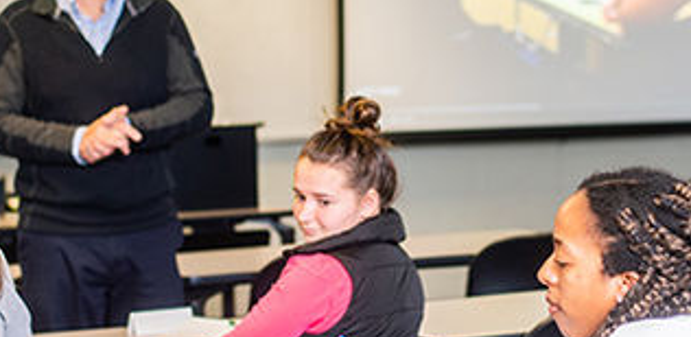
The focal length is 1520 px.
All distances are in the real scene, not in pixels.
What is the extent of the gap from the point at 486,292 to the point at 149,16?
4.61ft

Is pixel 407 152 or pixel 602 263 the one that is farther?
pixel 407 152

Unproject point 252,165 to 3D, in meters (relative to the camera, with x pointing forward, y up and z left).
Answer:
(6.59, 0.01, 0.40)

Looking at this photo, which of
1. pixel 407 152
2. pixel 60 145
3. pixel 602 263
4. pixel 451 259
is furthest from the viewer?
pixel 407 152

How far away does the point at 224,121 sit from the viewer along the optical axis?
7618 mm

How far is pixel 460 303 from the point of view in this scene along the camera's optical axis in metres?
3.93

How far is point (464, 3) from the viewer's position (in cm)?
796

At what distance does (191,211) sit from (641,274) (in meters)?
4.77

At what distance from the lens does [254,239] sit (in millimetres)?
6012

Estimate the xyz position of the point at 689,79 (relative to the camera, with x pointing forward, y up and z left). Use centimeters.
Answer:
(841, 49, -189)

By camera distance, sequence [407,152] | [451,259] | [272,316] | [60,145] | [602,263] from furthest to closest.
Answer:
[407,152] > [451,259] > [60,145] > [272,316] > [602,263]

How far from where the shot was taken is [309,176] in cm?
308

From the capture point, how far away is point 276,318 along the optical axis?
289cm

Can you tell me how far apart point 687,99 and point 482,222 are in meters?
1.34

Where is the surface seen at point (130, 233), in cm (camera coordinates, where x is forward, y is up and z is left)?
(374, -16, 53)

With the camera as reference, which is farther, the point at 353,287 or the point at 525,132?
the point at 525,132

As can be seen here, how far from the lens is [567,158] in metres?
8.35

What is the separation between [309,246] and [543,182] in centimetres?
548

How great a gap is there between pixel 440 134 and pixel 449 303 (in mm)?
4052

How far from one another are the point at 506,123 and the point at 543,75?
1.07ft

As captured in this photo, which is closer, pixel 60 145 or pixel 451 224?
pixel 60 145

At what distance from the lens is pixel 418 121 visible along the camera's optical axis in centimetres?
790

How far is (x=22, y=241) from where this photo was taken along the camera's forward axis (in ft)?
12.4
